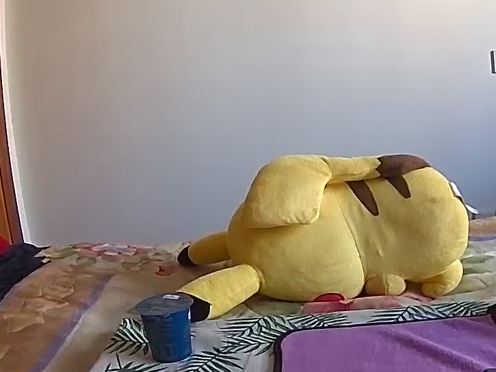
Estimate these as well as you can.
Prompt: Moving the yellow plush toy only sideways to close the gap with the blue cup, does it go right or left?
Response: left

Prompt: Shove the yellow plush toy away from the blue cup: does it go left or right in this picture?
Response: right

